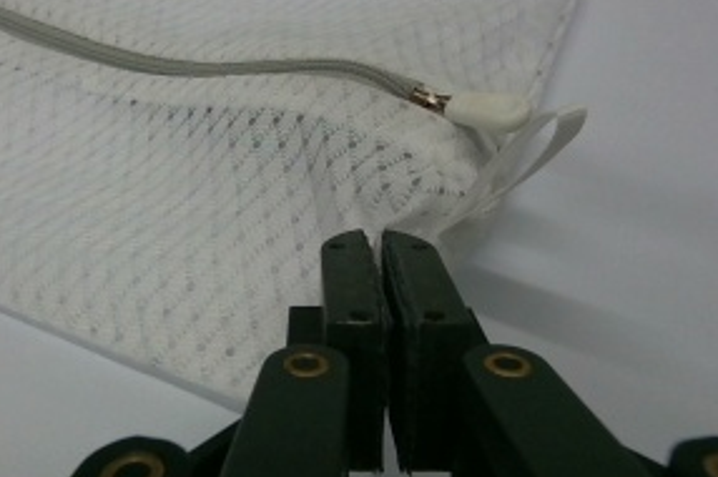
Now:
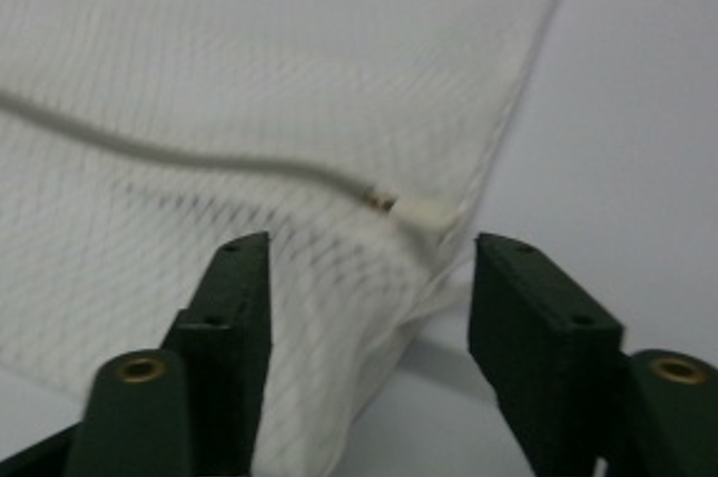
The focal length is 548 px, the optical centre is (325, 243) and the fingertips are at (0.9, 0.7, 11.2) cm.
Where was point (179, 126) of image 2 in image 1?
[189, 32]
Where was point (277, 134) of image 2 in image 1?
[303, 31]
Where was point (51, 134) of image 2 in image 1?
[42, 46]
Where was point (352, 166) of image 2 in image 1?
[392, 67]
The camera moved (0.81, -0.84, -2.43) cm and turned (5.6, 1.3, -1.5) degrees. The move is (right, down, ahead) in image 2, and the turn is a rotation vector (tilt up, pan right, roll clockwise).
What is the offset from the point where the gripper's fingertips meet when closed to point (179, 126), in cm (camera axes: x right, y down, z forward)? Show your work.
Same point in image 1: (189, 32)
Lens distortion: small
With the camera's turn undone = (189, 32) rotated by (-5.6, -1.3, 1.5) degrees = (185, 87)
Disparity in y = 87 − 126 = -39 px
Pixels from centre = 87 − 243 = -156 px
Depth = (focal length × move down − pixels from centre × move ahead) ÷ disparity = (548 × (-0.84) − (-156) × (-2.43)) ÷ (-39) = (-460.32 − 379.08) ÷ (-39) = -839.4 ÷ (-39) = 21.5 cm
Right of the camera = (x − centre x) × depth ÷ focal length = (179 − 325) × 21.5 ÷ 548 = -5.7 cm
Down from the camera = (y − centre y) × depth ÷ focal length = (126 − 243) × 21.5 ÷ 548 = -4.6 cm
Offset = (right, down, depth) − fingertips = (-5.7, -4.6, 21.5) − (0.9, 0.7, 11.2) = (-6.6, -5.3, 10.3) cm
Between the fingers? no
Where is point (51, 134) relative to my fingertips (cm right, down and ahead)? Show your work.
Same point in image 1: (42, 46)
Lens distortion: small
With the camera's turn undone = (42, 46) rotated by (-5.6, -1.3, 1.5) degrees = (39, 95)
Disparity in y = 95 − 134 = -39 px
Pixels from centre = 95 − 243 = -148 px
Depth = (focal length × move down − pixels from centre × move ahead) ÷ disparity = (548 × (-0.84) − (-148) × (-2.43)) ÷ (-39) = (-460.32 − 359.64) ÷ (-39) = -819.96 ÷ (-39) = 21.0 cm
Right of the camera = (x − centre x) × depth ÷ focal length = (51 − 325) × 21.0 ÷ 548 = -10.5 cm
Down from the camera = (y − centre y) × depth ÷ focal length = (134 − 243) × 21.0 ÷ 548 = -4.2 cm
Offset = (right, down, depth) − fingertips = (-10.5, -4.2, 21.0) − (0.9, 0.7, 11.2) = (-11.4, -4.9, 9.8) cm
Between the fingers? no
